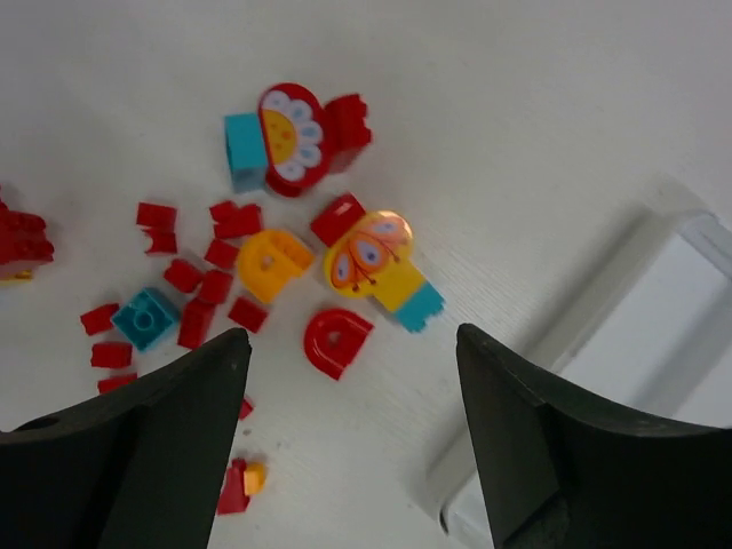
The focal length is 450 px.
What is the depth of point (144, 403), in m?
0.085
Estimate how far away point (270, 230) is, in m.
0.315
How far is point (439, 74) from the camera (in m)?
0.323
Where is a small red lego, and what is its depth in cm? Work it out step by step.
Location: (112, 355)
Edge pixels: (92, 355), (130, 355)
Apparent size = 130 - 92 = 38 px
Real size ≈ 2.4 cm
Depth = focal length · real size / apparent size = 450 · 2.4 / 38 = 28.4 cm
